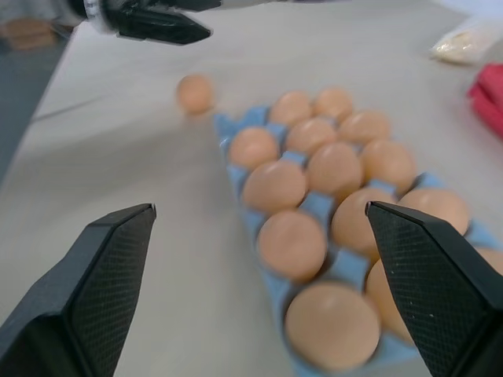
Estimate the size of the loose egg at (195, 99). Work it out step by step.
Physical size ≈ 4.6 cm
Edges: (195, 74), (195, 115)
Size in pixels = 115 − 74 = 41 px
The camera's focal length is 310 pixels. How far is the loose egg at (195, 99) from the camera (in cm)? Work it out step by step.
Depth = focal length × physical size / size in pixels = 310 × 4.6 / 41 = 34.8 cm
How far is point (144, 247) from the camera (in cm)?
9.3
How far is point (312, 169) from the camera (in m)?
0.23
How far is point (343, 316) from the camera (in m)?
0.15
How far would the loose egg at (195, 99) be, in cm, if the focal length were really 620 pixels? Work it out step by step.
Depth = focal length × physical size / size in pixels = 620 × 4.6 / 41 = 69.6 cm
